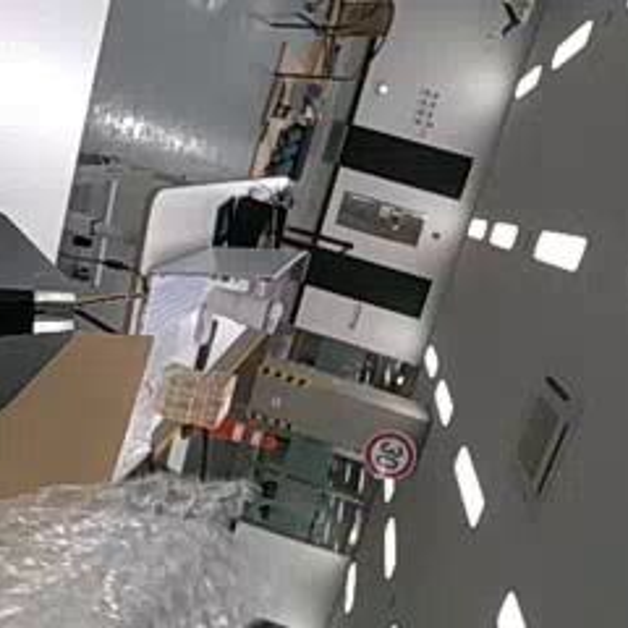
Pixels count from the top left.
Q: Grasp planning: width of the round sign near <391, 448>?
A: 0.46 m.
